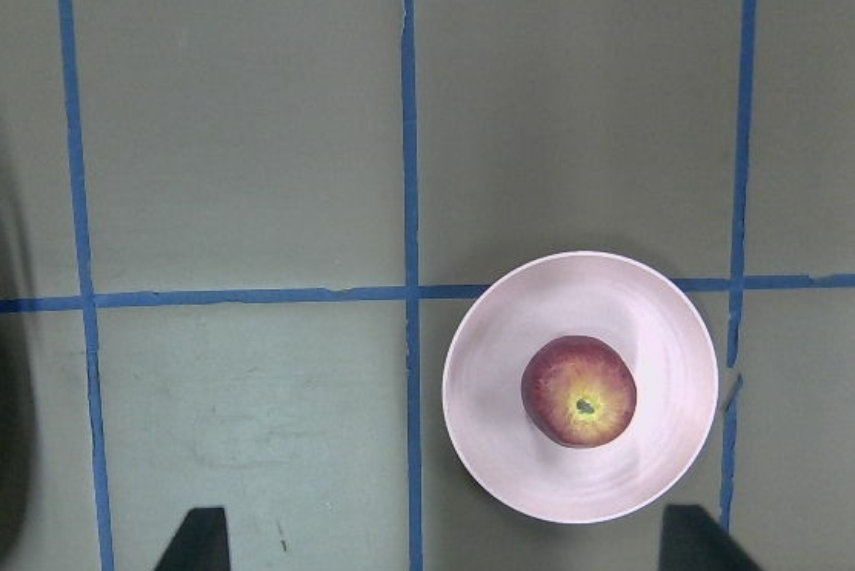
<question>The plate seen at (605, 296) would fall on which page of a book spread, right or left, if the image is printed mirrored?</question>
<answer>left</answer>
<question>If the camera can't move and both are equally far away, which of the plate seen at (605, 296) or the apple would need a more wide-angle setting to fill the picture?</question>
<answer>the plate</answer>
